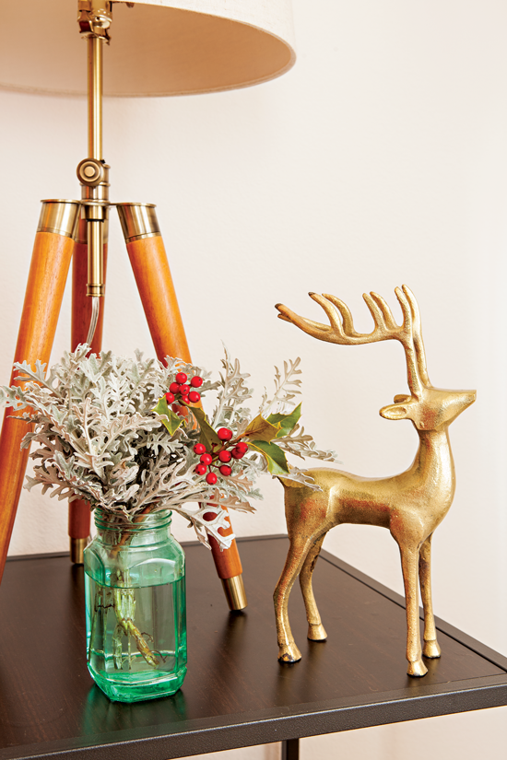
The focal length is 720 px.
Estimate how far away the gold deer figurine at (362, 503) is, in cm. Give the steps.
Opposite edges: (413, 294), (408, 673)
True span ≈ 35.3 cm
Span in pixels = √((413 − 408)² + (673 − 294)²) = 379 px
Depth = focal length × true span ÷ span in pixels = 720 × 35.3 ÷ 379 = 67.1 cm
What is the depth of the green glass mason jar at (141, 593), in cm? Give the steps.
Opposite edges: (122, 517), (129, 702)
True span ≈ 15.8 cm
Span in pixels = √((129 − 122)² + (702 − 517)²) = 185 px
Depth = focal length × true span ÷ span in pixels = 720 × 15.8 ÷ 185 = 61.5 cm
